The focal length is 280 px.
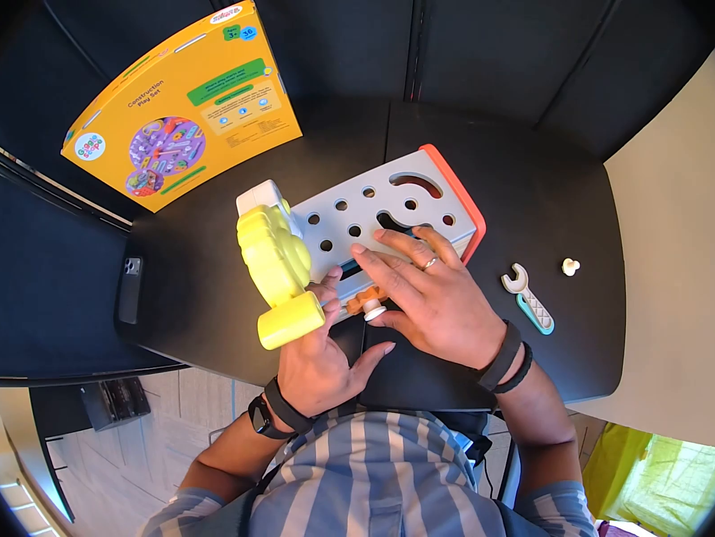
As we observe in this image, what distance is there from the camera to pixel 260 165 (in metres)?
0.513

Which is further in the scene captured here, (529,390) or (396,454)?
(396,454)

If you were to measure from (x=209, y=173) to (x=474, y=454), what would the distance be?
800 mm

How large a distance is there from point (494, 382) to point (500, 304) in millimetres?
223

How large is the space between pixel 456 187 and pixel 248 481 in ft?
1.617

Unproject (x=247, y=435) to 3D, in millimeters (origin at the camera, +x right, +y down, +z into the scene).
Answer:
(-136, 204, 274)

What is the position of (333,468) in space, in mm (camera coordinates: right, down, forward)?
(-30, 248, 277)

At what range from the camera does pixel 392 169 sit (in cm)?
31.3

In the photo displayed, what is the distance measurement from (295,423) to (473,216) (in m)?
0.304

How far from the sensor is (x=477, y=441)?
1.443 ft

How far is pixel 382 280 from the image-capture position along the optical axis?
236mm

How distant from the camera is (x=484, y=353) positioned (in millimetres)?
238

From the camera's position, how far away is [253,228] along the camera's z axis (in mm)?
164

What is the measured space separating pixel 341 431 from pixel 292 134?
53.2 cm

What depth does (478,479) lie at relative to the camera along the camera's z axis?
492 millimetres

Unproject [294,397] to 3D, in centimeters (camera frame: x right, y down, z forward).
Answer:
(-6.6, 13.5, 26.3)

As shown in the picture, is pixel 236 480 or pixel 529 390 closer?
pixel 529 390

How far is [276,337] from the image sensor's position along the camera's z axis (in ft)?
0.477

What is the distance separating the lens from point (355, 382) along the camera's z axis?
0.277 meters

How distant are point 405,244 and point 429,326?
0.081 meters
